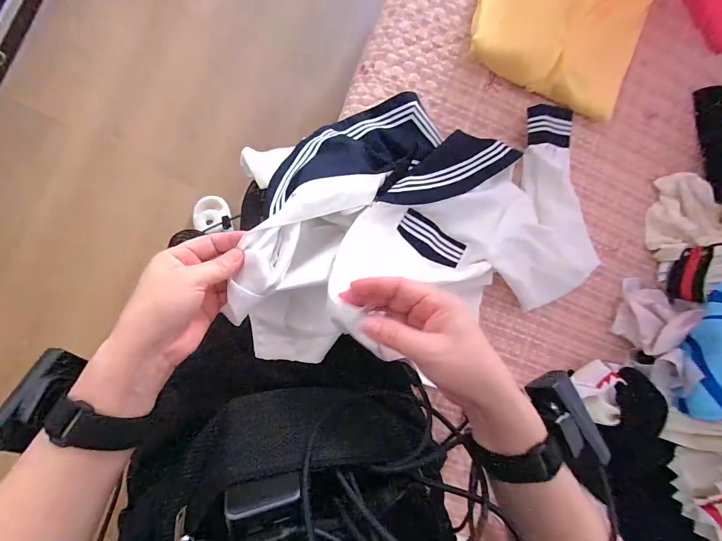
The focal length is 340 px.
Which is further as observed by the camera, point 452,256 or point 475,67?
point 475,67

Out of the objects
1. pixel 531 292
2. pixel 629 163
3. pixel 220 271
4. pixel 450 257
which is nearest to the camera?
pixel 220 271

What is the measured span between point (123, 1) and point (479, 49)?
1.156 metres

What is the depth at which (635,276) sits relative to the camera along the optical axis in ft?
1.927

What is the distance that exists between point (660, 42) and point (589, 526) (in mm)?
733

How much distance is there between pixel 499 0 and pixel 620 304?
51.7 cm

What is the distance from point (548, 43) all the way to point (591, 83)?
0.313 feet

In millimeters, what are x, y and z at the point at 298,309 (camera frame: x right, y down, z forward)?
(-67, 42, 366)

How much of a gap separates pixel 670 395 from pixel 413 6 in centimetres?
72.1

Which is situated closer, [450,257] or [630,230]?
[450,257]

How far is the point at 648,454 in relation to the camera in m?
0.562

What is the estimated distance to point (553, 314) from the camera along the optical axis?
56.5 cm

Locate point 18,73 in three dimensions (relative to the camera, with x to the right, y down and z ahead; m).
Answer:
(-0.951, -0.546, 0.947)

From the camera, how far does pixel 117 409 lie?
24.0 cm

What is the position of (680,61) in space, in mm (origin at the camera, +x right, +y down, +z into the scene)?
(544, -356, 581)

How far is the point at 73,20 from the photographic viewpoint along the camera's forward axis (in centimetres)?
100.8

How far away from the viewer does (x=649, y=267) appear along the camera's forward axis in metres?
0.591

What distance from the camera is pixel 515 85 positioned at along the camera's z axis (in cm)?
53.2

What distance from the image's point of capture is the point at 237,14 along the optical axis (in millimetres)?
1047

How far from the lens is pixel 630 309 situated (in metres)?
0.571

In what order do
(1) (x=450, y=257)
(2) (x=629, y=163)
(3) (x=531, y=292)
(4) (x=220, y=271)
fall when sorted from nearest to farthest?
(4) (x=220, y=271) → (1) (x=450, y=257) → (3) (x=531, y=292) → (2) (x=629, y=163)

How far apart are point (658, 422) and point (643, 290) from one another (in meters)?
0.211
